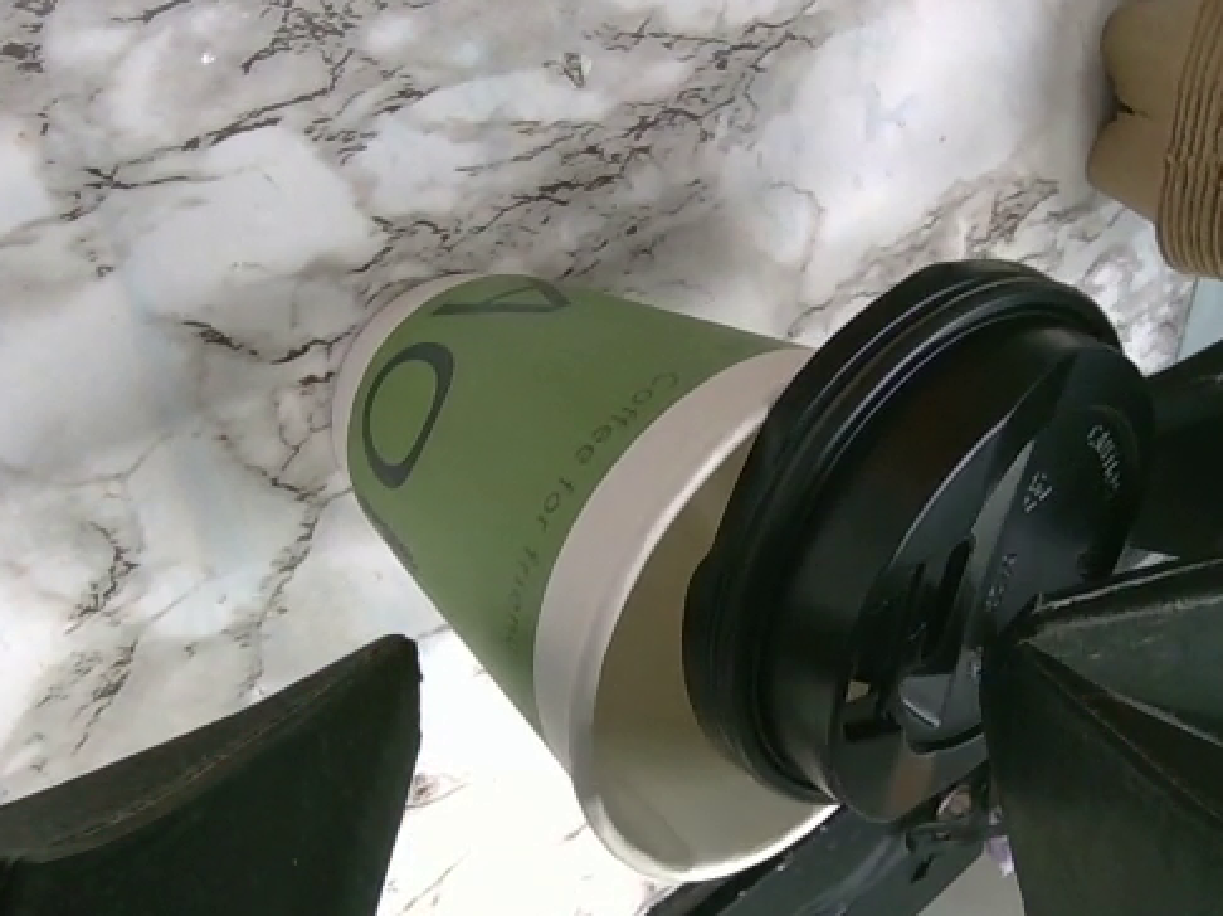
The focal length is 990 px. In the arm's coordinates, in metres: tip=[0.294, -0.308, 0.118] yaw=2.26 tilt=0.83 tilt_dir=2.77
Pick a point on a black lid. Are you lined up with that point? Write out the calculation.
Black lid: pixel (937, 559)
Going straight down, the gripper lands at: (699, 659)
Offset right in the picture: about 0.017 m
Offset up in the picture: about 0.022 m
Picture right, in the arm's axes = (cos(yaw), sin(yaw)) = (cos(2.26), sin(2.26)) = (-0.636, 0.772)
Picture up, in the arm's axes = (-sin(yaw), cos(yaw)) = (-0.772, -0.636)
Move = offset right * picture right + offset up * picture up = 0.017 * (-0.636, 0.772) + 0.022 * (-0.772, -0.636) = (-0.028, -0.001) m
Target = tip + move = (0.294, -0.308) + (-0.028, -0.001) = (0.266, -0.309) m
Length of the move = sqrt((-0.028)^2 + (-0.001)^2) = 0.028 m
Lined up (within 0.02 m)? 0.028 >= 0.02, so no
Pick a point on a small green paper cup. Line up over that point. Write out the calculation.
Small green paper cup: pixel (547, 464)
Going straight down, the gripper lands at: (699, 659)
Offset right in the picture: about -0.008 m
Offset up in the picture: about 0.028 m
Picture right, in the arm's axes = (cos(yaw), sin(yaw)) = (cos(2.26), sin(2.26)) = (-0.636, 0.772)
Picture up, in the arm's axes = (-sin(yaw), cos(yaw)) = (-0.772, -0.636)
Move = offset right * picture right + offset up * picture up = -0.008 * (-0.636, 0.772) + 0.028 * (-0.772, -0.636) = (-0.017, -0.024) m
Target = tip + move = (0.294, -0.308) + (-0.017, -0.024) = (0.277, -0.332) m
Length of the move = sqrt((-0.017)^2 + (-0.024)^2) = 0.029 m
Already lined up (within 0.02 m)? 0.029 >= 0.02, so no
